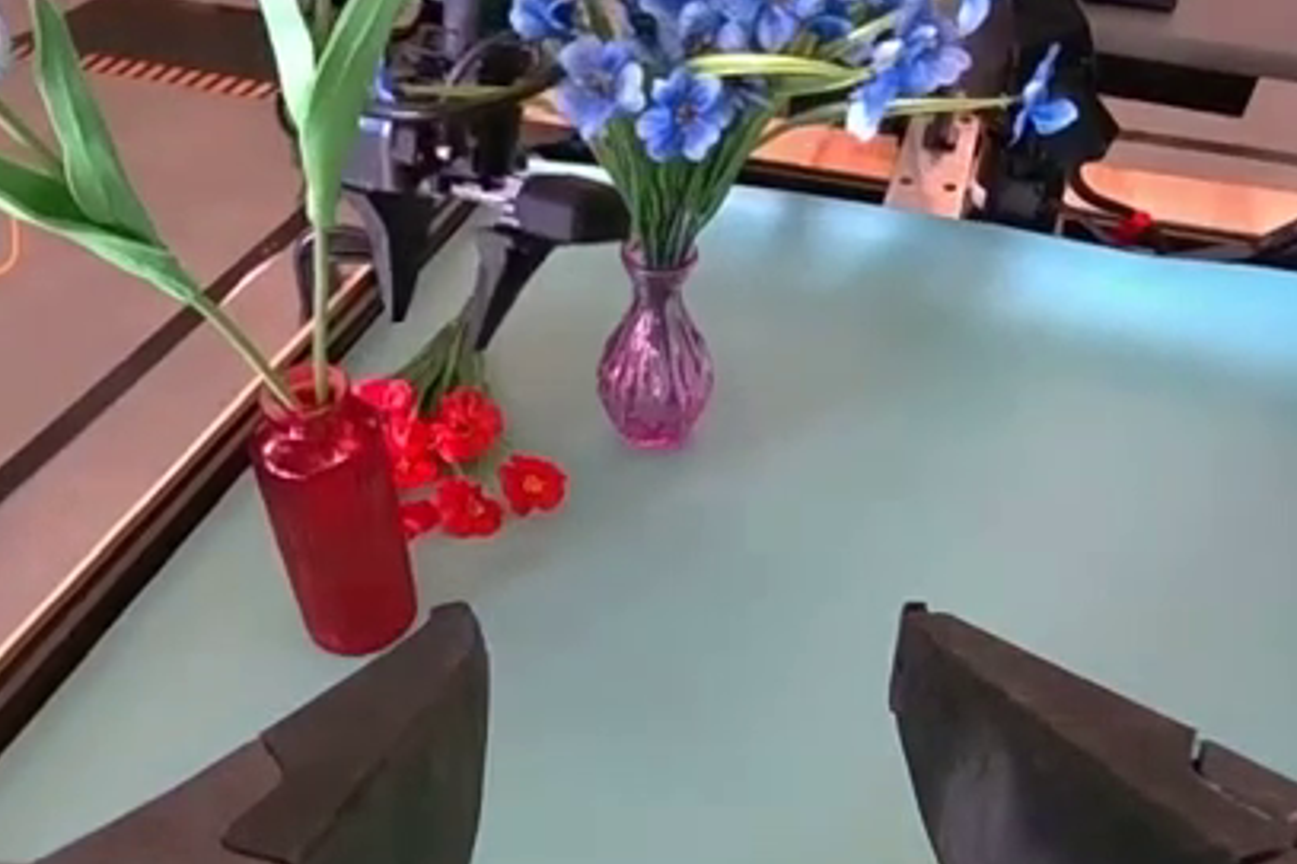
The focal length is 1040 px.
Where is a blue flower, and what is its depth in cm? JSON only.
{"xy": [683, 122], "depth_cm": 35.4}
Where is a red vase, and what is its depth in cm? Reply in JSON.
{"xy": [317, 447], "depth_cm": 39.4}
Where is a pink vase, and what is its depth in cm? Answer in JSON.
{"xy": [654, 371], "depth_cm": 52.3}
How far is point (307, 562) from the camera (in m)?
0.421
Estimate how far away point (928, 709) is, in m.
0.097
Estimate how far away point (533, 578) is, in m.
0.493
